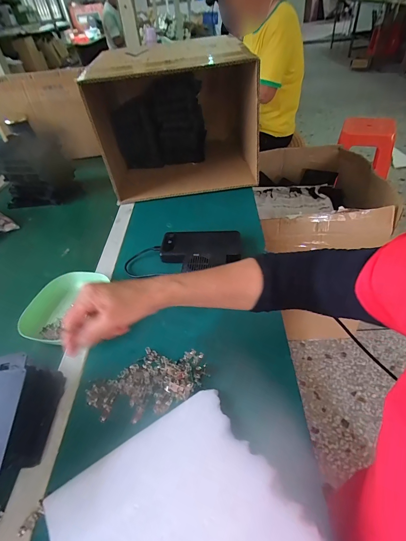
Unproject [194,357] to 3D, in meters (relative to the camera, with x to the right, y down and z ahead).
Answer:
(-0.013, 0.126, 0.428)

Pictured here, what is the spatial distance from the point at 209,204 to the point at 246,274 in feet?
1.264

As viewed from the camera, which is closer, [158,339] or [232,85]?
[158,339]

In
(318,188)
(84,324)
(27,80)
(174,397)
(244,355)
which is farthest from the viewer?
(318,188)

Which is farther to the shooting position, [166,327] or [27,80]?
[27,80]

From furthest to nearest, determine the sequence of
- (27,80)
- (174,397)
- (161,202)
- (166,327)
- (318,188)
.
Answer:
1. (318,188)
2. (27,80)
3. (161,202)
4. (166,327)
5. (174,397)

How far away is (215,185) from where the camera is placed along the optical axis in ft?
2.705

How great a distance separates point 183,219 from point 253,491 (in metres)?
0.518

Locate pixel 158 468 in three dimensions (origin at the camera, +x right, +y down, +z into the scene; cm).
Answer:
(-4.9, 21.7, 32.4)

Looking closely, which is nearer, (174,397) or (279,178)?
(174,397)

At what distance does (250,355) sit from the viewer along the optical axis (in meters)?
0.424

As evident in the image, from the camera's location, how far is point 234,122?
36.82 inches

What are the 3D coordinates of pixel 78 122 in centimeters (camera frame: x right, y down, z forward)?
(-37.7, -45.0, 89.7)

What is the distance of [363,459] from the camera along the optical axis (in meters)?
0.936

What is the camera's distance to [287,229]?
2.887 feet

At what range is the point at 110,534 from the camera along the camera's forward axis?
28.6 cm

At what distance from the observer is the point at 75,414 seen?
0.387m

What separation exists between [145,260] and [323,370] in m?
0.912

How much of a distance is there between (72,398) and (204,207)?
47.7 cm

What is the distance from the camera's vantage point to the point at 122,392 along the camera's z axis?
39.8 cm

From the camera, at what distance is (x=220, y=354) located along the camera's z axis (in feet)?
1.409

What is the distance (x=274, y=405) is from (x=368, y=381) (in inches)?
36.55

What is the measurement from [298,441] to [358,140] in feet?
5.868
